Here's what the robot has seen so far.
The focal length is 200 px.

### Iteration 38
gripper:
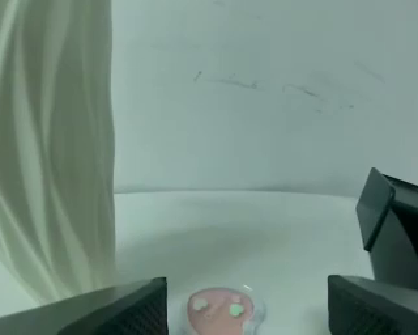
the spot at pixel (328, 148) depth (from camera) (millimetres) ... 337
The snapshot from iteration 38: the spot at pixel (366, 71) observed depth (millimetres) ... 302

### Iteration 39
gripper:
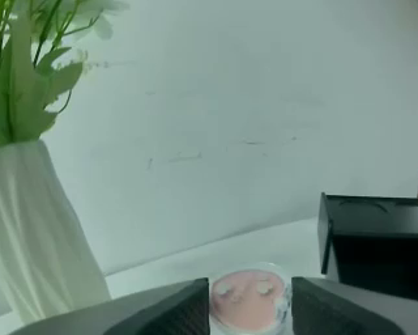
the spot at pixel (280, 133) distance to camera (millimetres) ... 389
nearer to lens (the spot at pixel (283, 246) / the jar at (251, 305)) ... jar at (251, 305)
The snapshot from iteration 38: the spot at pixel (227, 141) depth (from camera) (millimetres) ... 294
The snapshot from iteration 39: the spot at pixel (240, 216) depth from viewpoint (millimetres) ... 380
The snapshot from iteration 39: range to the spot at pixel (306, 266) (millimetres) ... 267
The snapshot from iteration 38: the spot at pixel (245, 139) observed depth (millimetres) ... 298
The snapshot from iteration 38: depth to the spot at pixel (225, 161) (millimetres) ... 303
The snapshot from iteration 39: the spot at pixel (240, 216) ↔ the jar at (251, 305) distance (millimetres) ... 279
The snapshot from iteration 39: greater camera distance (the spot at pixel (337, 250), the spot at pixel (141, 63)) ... spot at pixel (141, 63)
